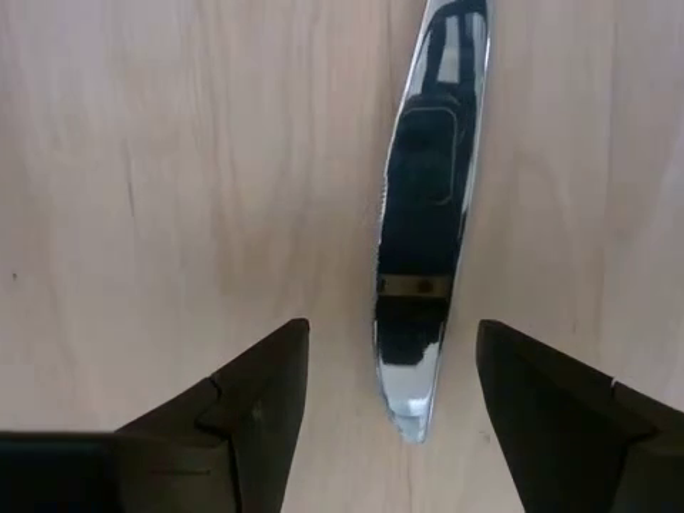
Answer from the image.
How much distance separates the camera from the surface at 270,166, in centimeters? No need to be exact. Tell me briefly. The depth of the surface at 270,166 is 11 cm.
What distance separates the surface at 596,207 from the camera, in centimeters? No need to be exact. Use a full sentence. In camera coordinates, the surface at 596,207 has a depth of 11 cm.
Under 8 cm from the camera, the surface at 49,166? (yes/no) No.
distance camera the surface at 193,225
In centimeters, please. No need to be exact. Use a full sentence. Relative to the camera, the surface at 193,225 sits at a depth of 12 cm.
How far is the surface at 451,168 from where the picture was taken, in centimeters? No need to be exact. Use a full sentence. In this image, the depth of the surface at 451,168 is roughly 10 cm.
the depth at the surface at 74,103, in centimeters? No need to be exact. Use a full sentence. The camera's distance to the surface at 74,103 comes out to 11 cm.
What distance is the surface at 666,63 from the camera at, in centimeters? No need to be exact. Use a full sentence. In this image, the depth of the surface at 666,63 is roughly 10 cm.
